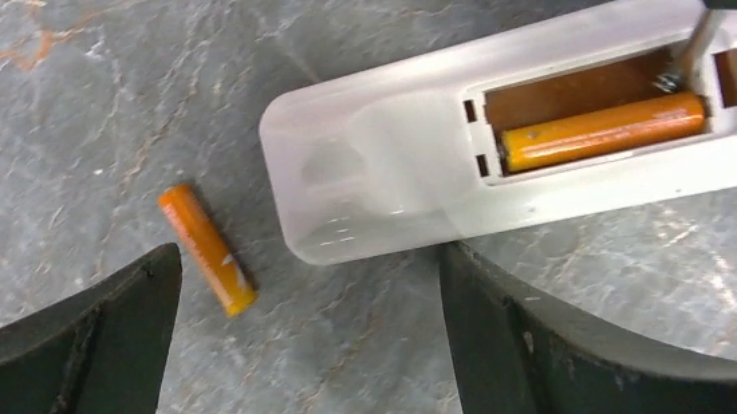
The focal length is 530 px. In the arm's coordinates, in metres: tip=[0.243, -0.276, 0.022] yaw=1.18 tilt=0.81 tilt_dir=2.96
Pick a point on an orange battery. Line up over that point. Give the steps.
Orange battery: at (196, 232)
Where the gripper would land: (308, 258)
Error right in the image ≈ -0.035 m
Error up in the image ≈ 0.006 m
Image right, in the arm's axes = (cos(yaw), sin(yaw)) = (cos(1.18), sin(1.18)) = (0.381, 0.925)
Image up, in the arm's axes = (-sin(yaw), cos(yaw)) = (-0.925, 0.381)
Move = error right × image right + error up × image up = -0.035 × (0.381, 0.925) + 0.006 × (-0.925, 0.381) = (-0.019, -0.030) m
New position = tip + move = (0.243, -0.276) + (-0.019, -0.030) = (0.224, -0.306) m
Length of the move = √((-0.019)² + (-0.030)²) = 0.036 m
Lined up before moving (within 0.02 m)? 0.036 ≥ 0.02, so no
